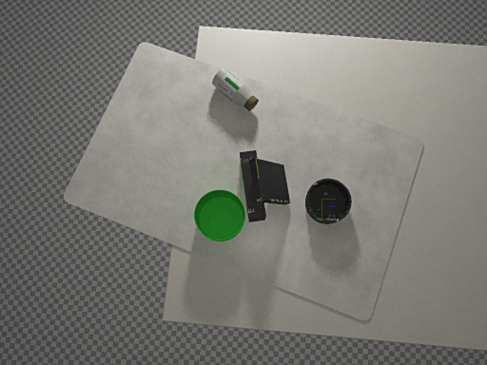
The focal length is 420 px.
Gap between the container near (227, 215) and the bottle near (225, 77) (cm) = 17.8
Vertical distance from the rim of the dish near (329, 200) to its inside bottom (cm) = 2.9
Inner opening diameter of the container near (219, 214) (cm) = 9.3
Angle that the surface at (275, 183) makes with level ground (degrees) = 51
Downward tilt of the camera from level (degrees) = 76
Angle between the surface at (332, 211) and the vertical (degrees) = 90
